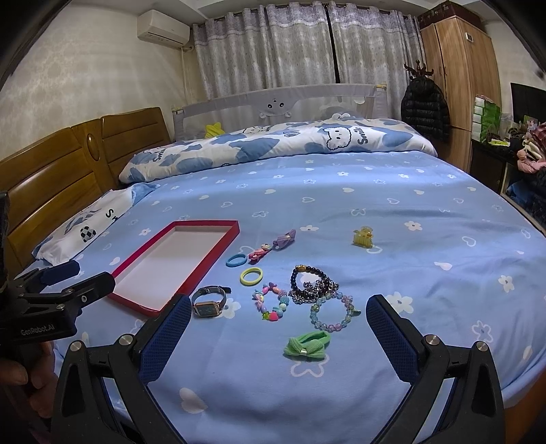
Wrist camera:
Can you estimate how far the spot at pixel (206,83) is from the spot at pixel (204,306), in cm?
About 258.0 cm.
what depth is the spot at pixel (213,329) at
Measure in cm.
About 25.4 cm.
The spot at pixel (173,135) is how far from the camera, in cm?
Depth: 170.0 cm.
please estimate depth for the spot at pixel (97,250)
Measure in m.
It's about 0.506 m away.
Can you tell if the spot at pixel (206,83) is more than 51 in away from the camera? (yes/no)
yes
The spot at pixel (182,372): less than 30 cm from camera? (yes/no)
yes
